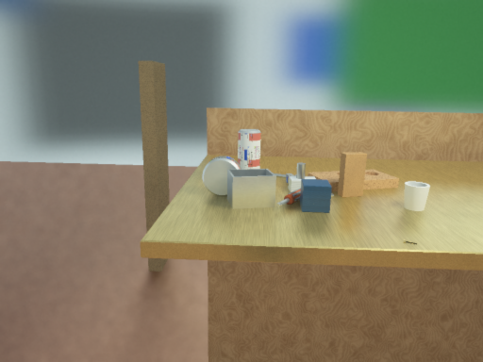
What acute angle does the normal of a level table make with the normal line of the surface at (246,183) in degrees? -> approximately 90°
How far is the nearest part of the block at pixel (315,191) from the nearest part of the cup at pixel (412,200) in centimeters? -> approximately 15.3 centimetres
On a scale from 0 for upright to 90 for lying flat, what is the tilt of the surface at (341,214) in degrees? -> approximately 90°
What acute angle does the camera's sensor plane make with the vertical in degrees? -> approximately 14°
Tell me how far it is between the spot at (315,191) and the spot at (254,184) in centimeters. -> approximately 11.8 centimetres
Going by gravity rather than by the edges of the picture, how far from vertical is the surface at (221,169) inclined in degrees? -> approximately 0°
